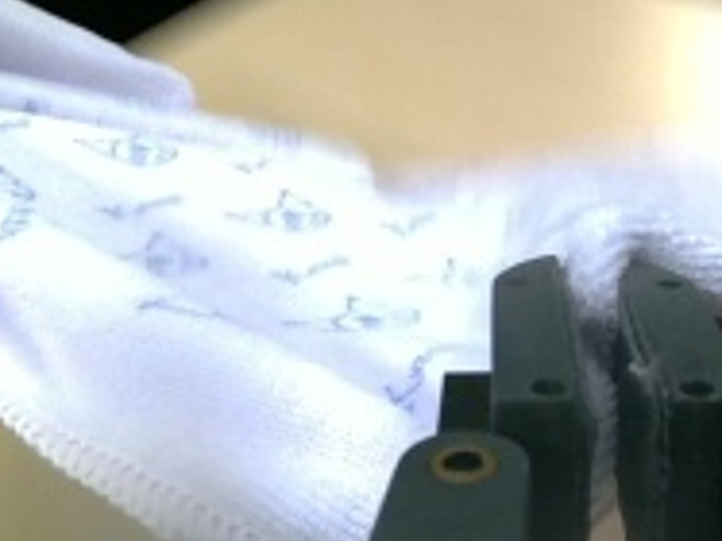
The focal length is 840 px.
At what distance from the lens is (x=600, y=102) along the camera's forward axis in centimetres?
45.2

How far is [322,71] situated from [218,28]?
135 millimetres

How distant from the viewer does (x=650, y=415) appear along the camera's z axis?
0.077 m

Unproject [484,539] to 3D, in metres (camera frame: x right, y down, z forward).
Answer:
(0.009, 0.019, 0.059)

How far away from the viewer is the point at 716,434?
0.235 feet

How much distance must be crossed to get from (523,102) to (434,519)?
0.437 m

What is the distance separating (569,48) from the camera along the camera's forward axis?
0.499m

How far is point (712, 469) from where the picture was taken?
0.237ft

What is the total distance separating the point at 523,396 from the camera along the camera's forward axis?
0.249ft

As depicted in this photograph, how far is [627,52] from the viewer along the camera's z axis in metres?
0.478

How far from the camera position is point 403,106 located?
0.510m

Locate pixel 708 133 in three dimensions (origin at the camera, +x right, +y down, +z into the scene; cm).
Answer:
(17.7, -7.0, 40.6)

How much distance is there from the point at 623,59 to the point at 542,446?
44.4cm

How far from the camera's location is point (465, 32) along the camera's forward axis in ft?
1.804

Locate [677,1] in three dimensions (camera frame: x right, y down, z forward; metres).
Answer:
(0.198, -0.169, 0.500)

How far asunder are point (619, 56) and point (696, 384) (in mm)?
443

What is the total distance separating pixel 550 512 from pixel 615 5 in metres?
0.505

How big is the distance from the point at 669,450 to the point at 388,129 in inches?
17.19
